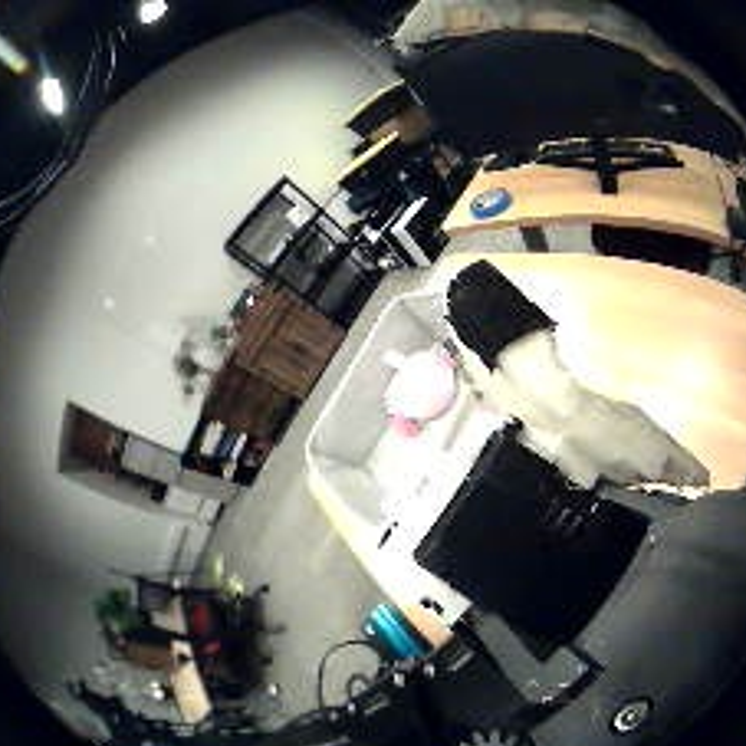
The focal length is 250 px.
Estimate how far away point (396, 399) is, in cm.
44.3
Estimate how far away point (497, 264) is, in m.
0.53
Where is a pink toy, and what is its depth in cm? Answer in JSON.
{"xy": [422, 386], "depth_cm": 40.9}
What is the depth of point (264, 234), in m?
2.11
